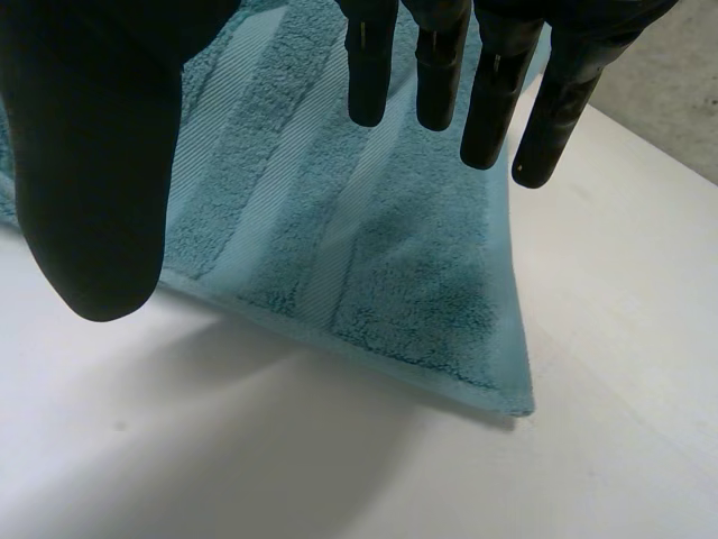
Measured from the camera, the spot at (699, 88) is 56.8 cm away.
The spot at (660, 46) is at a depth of 58.1 cm.
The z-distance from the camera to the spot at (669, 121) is 59.9 cm.
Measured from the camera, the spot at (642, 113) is 61.7 cm away.
